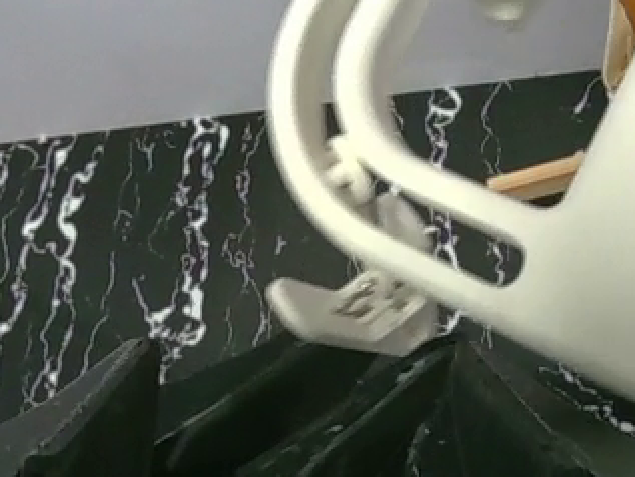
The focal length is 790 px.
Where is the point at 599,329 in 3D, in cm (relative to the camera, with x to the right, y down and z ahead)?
(4.2, 1.4, 11.7)

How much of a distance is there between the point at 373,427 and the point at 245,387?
32 mm

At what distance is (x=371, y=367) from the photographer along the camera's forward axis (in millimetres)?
198

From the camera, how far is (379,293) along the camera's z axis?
0.601ft

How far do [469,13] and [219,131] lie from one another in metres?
0.252

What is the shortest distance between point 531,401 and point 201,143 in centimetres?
62.4

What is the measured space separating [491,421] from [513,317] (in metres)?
0.017

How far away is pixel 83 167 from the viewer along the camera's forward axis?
745mm

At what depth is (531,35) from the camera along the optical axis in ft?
1.881

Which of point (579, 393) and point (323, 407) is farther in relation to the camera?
point (579, 393)

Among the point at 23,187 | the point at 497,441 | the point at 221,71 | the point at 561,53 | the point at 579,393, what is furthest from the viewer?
the point at 23,187

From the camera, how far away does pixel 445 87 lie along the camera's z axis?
25.21 inches

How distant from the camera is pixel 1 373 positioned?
677 millimetres

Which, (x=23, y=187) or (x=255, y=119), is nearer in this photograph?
(x=255, y=119)

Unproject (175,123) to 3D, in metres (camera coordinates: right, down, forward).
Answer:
(-0.132, -0.106, 0.728)

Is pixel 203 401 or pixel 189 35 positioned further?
pixel 189 35

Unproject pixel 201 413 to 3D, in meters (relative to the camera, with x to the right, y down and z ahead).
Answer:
(-0.028, 0.043, 0.191)

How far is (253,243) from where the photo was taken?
2.109 feet

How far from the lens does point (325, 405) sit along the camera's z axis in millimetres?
198

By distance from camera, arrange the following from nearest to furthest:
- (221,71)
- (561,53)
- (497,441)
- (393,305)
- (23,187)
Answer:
1. (497,441)
2. (393,305)
3. (561,53)
4. (221,71)
5. (23,187)

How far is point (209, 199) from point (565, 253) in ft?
1.879

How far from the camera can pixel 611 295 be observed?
117 mm

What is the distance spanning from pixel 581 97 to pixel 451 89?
102 millimetres
